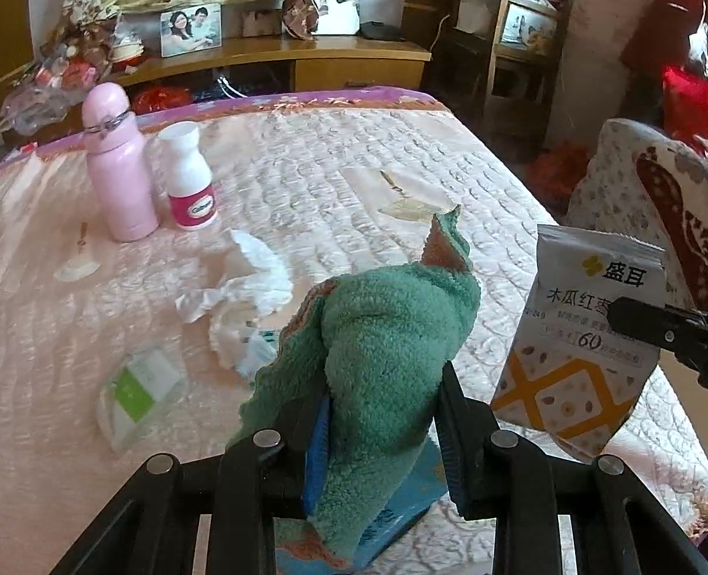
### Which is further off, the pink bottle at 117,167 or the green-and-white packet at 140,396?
The pink bottle.

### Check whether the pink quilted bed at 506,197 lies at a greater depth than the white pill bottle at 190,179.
Yes.

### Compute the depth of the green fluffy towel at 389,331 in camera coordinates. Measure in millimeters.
107 mm.

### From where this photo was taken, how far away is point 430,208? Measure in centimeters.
40.4 cm.

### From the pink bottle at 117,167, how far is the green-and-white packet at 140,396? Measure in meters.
0.210 m.

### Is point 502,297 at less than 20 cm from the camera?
No.

